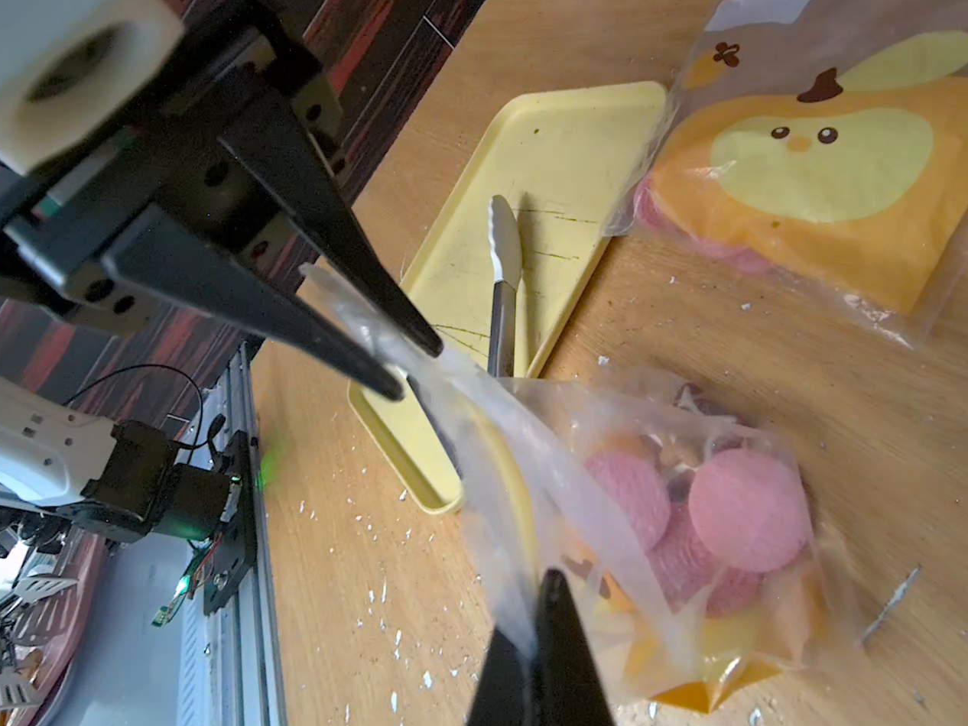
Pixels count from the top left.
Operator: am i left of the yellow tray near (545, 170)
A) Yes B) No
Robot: A
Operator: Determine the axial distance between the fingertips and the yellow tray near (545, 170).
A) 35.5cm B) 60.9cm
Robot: A
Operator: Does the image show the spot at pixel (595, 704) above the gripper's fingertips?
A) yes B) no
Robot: B
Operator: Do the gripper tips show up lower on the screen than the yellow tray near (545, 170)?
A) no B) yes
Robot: B
